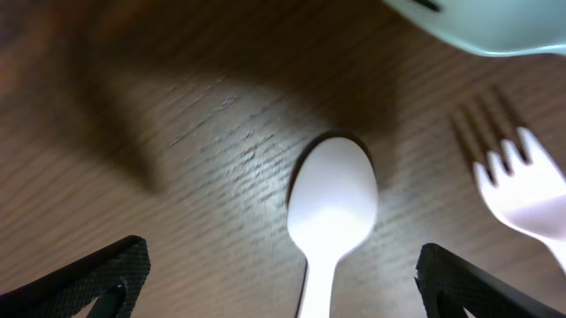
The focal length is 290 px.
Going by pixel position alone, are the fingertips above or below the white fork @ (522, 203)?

In the photo, the fingertips are below the white fork @ (522, 203).

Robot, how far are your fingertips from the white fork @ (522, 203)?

That's about 3.8 inches.

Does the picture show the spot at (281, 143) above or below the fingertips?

In the picture, the spot at (281, 143) is above the fingertips.

